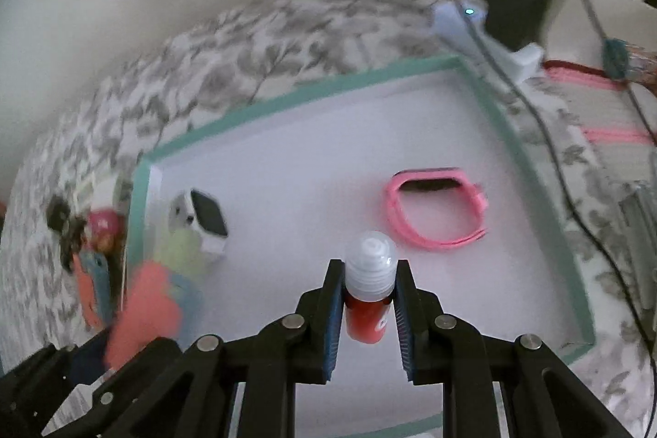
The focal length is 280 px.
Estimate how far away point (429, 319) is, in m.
0.08
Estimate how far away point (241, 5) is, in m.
0.35
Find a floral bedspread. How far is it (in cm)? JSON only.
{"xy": [253, 53], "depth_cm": 27.4}
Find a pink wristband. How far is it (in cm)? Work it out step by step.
Location: (424, 179)
Endpoints: (434, 168), (439, 250)
Apparent size = sqrt((439 - 434)^2 + (250 - 168)^2) = 82 px
Actual size ≈ 4.8 cm
Depth = focal length * actual size / apparent size = 280 * 4.8 / 82 = 16.4 cm
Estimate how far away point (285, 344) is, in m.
0.07
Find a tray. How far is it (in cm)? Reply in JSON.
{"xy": [304, 163], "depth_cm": 20.4}
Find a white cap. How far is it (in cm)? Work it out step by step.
Location: (371, 260)
Endpoints: (370, 302), (371, 231)
Apparent size = sqrt((371 - 370)^2 + (302 - 231)^2) = 71 px
Actual size ≈ 2.6 cm
Depth = focal length * actual size / apparent size = 280 * 2.6 / 71 = 10.3 cm
